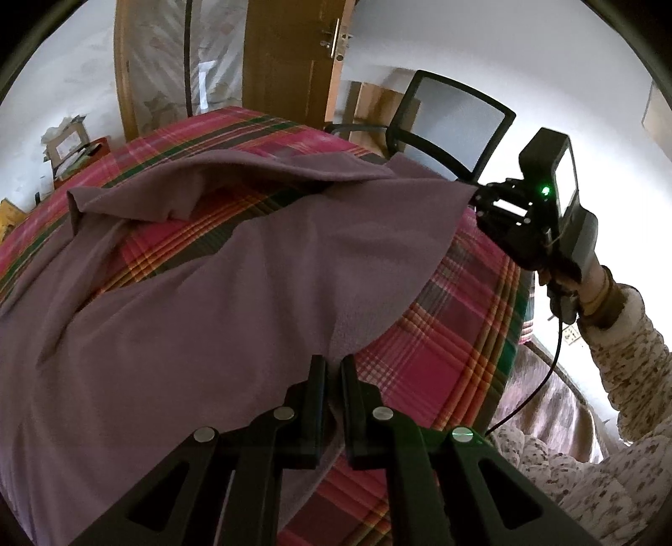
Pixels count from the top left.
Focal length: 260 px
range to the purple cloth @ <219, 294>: 0.18 m
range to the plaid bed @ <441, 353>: 0.19 m
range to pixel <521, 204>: 0.21 m
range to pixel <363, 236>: 0.22 m
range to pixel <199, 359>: 0.15 m
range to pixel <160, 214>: 0.22 m
